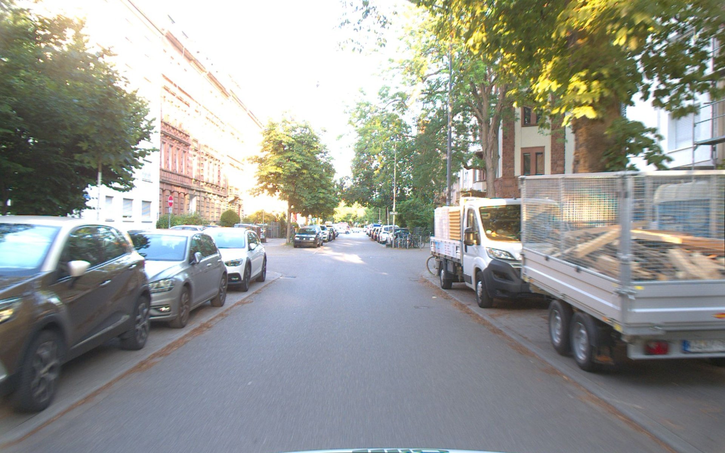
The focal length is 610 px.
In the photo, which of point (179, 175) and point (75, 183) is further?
point (179, 175)

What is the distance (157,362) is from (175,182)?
148 ft

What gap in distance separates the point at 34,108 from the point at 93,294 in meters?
8.00

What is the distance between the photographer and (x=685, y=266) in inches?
248

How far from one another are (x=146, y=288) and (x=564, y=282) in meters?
5.17

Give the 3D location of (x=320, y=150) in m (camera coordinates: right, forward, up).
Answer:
(-3.68, 46.36, 5.21)

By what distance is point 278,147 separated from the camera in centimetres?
4630

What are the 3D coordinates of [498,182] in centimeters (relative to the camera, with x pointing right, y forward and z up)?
(1108, 5197, 327)

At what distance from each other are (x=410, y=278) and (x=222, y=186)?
5234 cm

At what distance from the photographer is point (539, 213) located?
8298 millimetres

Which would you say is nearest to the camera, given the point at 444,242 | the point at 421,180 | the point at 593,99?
the point at 593,99

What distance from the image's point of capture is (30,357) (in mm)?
4794

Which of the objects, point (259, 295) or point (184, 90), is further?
point (184, 90)

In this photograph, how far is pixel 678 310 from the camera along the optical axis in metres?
5.61

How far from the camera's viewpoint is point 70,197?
1613 cm

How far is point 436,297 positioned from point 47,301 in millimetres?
9958

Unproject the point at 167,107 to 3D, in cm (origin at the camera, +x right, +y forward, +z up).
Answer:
(-1576, 4783, 862)

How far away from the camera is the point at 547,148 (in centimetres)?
4822

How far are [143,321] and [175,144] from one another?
1757 inches

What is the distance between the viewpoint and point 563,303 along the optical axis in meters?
7.47

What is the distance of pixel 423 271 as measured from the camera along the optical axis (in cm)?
2288

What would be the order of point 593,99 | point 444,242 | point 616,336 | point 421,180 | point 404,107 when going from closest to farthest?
point 616,336 → point 593,99 → point 444,242 → point 404,107 → point 421,180

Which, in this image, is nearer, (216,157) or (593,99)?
(593,99)
